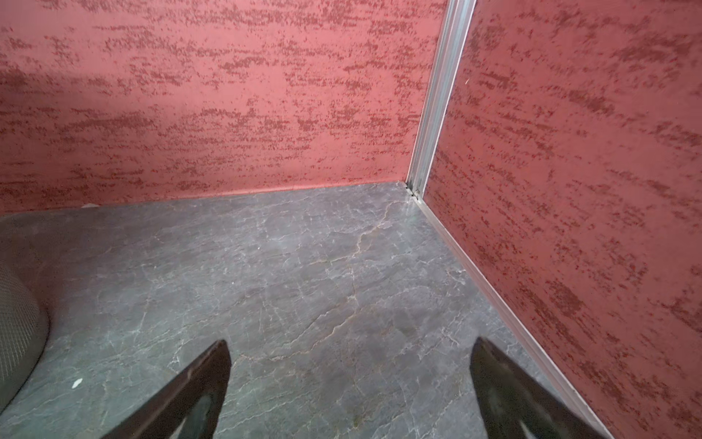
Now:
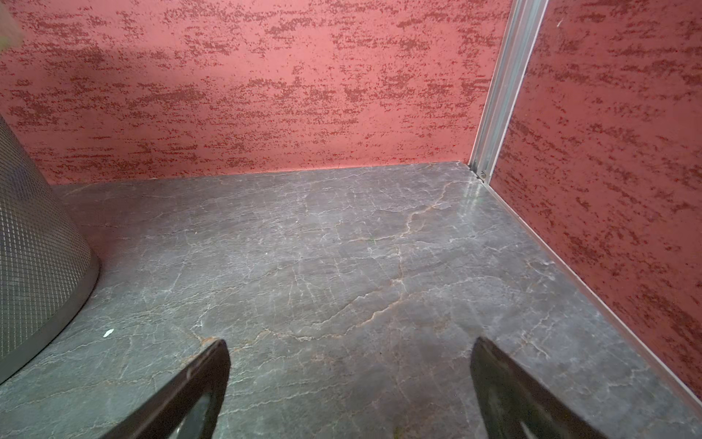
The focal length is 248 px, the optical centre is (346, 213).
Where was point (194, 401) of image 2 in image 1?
on the gripper
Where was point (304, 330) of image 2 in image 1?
[276, 351]
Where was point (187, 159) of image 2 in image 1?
[130, 183]
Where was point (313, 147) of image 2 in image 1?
[268, 170]
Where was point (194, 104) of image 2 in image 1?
[140, 131]
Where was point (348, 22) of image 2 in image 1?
[300, 64]
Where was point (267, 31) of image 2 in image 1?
[220, 66]
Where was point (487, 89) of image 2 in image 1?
[418, 122]
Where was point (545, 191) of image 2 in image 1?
[461, 209]
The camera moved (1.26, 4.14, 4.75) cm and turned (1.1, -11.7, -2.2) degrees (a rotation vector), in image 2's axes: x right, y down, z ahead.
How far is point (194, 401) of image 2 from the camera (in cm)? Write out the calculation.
Match in image 1: it moves with the camera, so can't triangulate
Estimated depth ≈ 7.5 cm
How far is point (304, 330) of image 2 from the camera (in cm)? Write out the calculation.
Match in image 1: (276, 351)
Lens distortion: small, but non-square pixels can throw off triangulation
Estimated depth ≈ 22.0 cm
